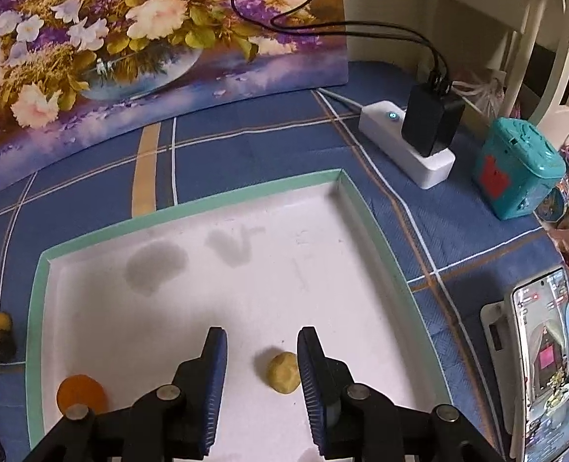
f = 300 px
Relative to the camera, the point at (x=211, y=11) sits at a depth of 29.0cm.
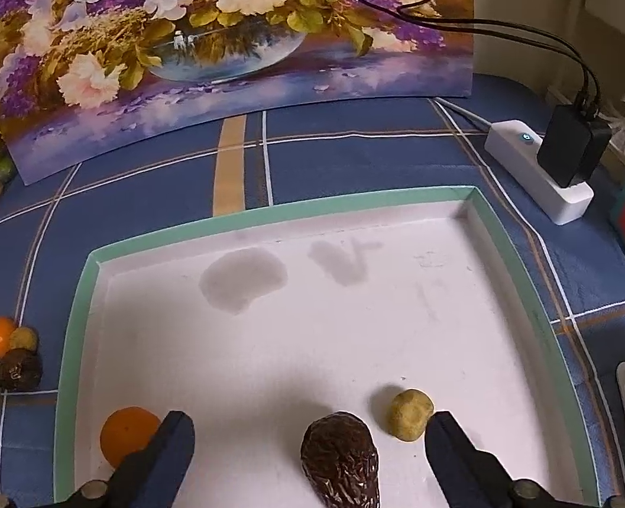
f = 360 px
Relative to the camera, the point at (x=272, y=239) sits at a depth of 25.8cm.
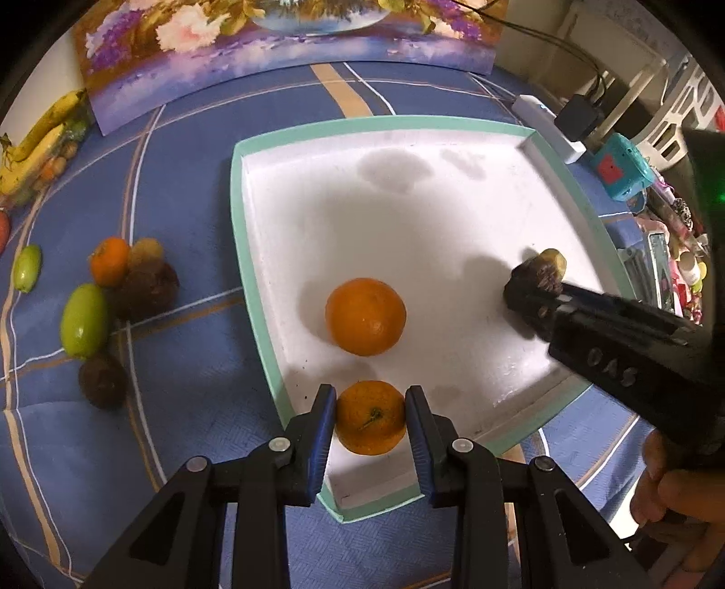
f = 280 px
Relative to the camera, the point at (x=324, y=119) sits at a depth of 19.2cm.
